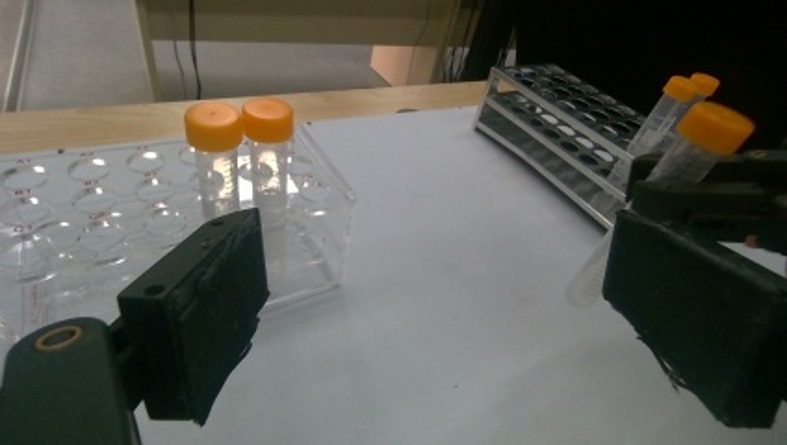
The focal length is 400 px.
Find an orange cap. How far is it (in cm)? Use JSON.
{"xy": [270, 119], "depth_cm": 16.2}
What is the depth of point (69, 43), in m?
1.83
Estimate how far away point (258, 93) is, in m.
1.82
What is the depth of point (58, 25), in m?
1.95
